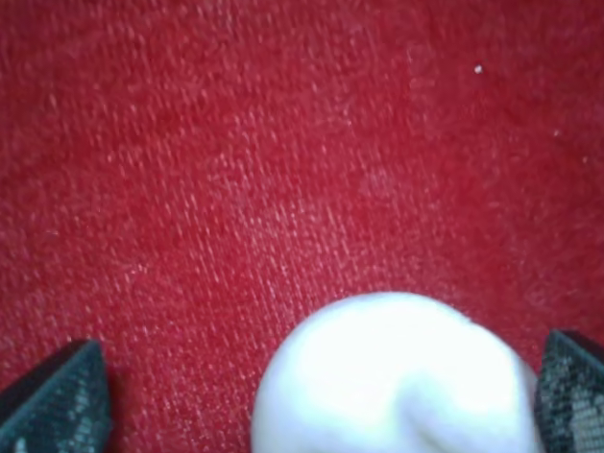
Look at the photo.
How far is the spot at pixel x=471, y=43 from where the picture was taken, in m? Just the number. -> 0.147
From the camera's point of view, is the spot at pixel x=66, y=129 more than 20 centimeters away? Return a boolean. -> false
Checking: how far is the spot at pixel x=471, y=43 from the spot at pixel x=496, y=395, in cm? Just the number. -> 8.5
